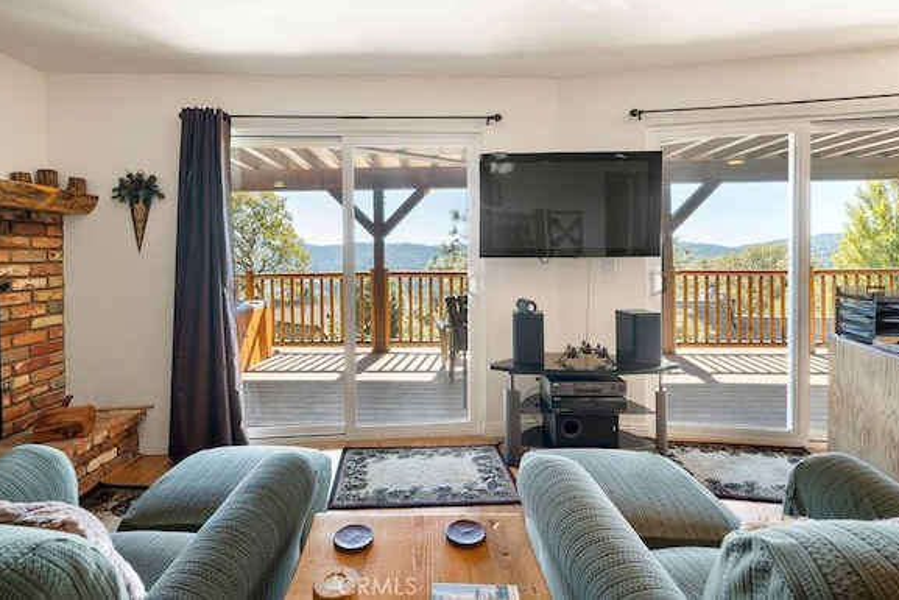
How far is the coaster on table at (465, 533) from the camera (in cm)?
123.4
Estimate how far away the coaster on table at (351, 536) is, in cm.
122.1
